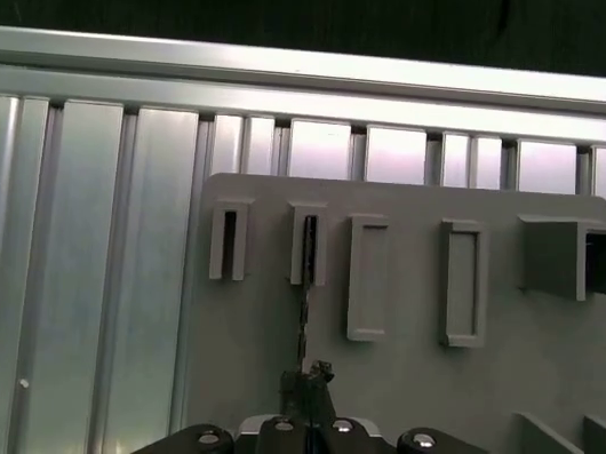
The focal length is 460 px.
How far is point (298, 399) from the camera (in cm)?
14.4
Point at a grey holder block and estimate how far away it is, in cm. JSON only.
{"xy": [465, 248], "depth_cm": 21.5}
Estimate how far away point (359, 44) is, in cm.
105.8
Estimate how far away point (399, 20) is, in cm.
106.4
